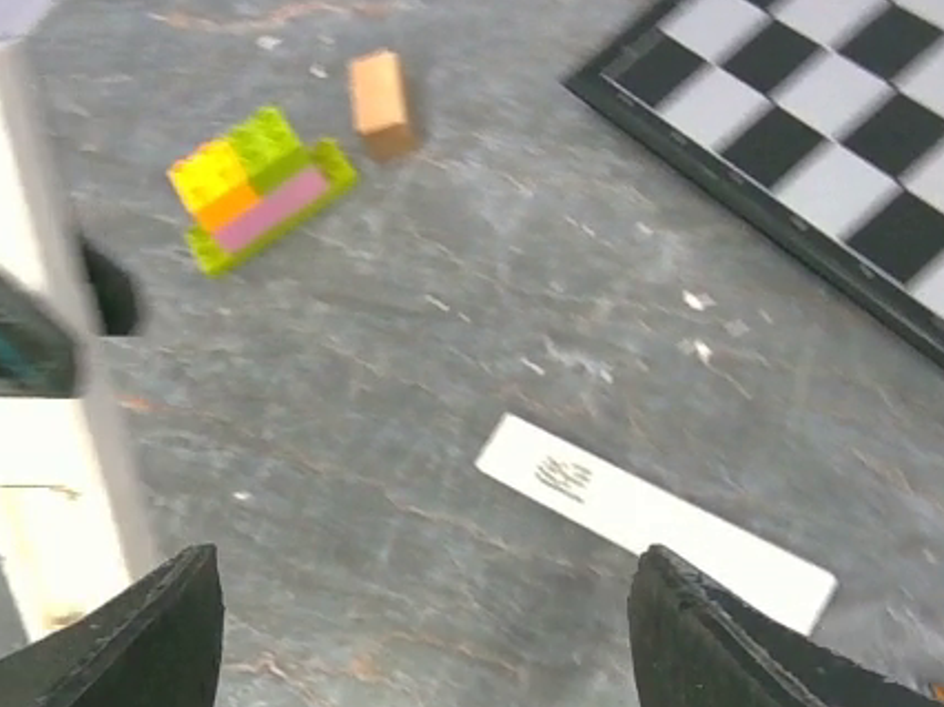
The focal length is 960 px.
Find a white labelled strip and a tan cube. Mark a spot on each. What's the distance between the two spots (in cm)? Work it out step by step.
White labelled strip: at (528, 462), depth ≈ 41.4 cm
Tan cube: at (380, 96), depth ≈ 49.1 cm
Gap in the image plane ≈ 19.9 cm
Depth gap = 49.1 - 41.4 = 7.7 cm
Straight-line distance = √(gap in the image plane² + depth gap²) = √(19.9² + 7.7²) = 21.3 cm
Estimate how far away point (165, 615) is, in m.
0.11
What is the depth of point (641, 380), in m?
0.42
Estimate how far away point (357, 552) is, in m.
0.43
